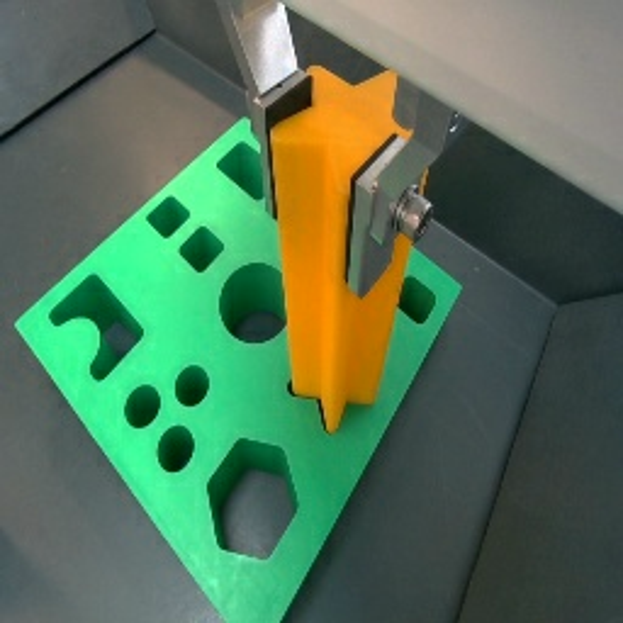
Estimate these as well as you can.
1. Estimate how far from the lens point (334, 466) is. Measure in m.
0.234 m
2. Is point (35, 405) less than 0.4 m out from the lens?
yes
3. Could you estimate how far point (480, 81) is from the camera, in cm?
7.2 cm
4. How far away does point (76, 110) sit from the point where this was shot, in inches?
17.2 in
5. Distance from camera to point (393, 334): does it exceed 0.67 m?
no
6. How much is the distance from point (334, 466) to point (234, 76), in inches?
15.0 in
